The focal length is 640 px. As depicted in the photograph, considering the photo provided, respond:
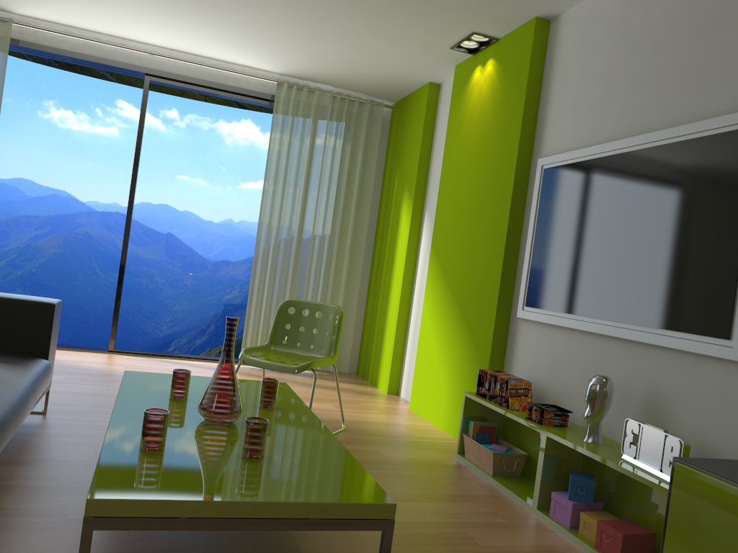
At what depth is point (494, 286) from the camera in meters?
3.88

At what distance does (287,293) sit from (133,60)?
239 centimetres

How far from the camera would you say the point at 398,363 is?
5.36 meters

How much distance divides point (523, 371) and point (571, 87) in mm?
1617

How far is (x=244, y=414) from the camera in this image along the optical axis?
8.47 feet

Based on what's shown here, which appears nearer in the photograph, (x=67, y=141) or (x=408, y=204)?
(x=408, y=204)

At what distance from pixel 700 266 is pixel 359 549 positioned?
1.69m

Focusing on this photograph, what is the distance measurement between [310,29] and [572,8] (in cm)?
181

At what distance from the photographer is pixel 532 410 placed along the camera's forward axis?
309 centimetres

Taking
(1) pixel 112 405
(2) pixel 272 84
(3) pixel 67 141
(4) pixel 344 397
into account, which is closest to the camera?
(1) pixel 112 405

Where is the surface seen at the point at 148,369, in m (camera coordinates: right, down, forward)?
(-1.74, 0.73, 5.05)

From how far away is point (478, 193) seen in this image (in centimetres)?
424

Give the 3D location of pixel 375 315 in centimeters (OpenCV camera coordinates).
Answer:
(6, 36, 588)

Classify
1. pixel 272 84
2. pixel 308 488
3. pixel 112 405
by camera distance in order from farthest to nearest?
pixel 272 84 > pixel 112 405 > pixel 308 488

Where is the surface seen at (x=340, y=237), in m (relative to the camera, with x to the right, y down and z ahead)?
(-0.26, -0.36, 5.94)

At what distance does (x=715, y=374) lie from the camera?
2416mm

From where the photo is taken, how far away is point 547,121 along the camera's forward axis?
3.74 metres

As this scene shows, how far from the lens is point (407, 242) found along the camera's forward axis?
5342 millimetres

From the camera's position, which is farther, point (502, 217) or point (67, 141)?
point (67, 141)

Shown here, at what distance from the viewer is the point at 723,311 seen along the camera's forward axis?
238 centimetres

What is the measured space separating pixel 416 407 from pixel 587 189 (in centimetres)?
219

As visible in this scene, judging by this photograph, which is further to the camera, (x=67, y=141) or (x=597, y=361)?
(x=67, y=141)

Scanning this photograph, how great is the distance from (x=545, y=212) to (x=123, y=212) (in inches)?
368
